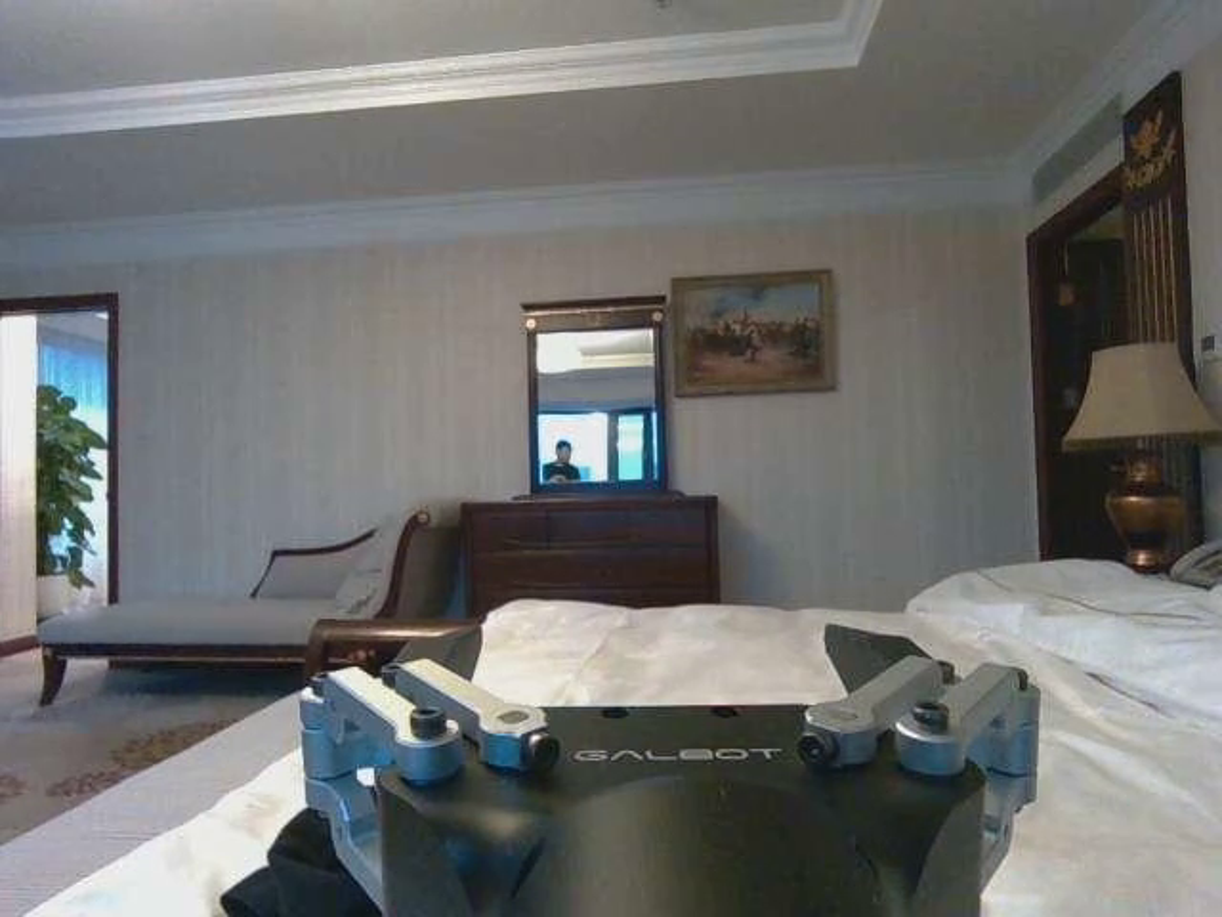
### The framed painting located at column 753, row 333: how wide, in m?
The estimated width of the framed painting located at column 753, row 333 is 0.790 m.

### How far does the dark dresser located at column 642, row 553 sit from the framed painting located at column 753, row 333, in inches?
The actual distance between the framed painting located at column 753, row 333 and the dark dresser located at column 642, row 553 is close to 50.1 in.

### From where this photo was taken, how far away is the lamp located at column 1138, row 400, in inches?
The lamp located at column 1138, row 400 is at a depth of 88.3 in.

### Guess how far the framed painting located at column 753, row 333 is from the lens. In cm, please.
The estimated depth of the framed painting located at column 753, row 333 from the camera is 374.5 cm.

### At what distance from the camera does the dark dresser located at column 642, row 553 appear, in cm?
The camera sees the dark dresser located at column 642, row 553 at a depth of 328.5 cm.

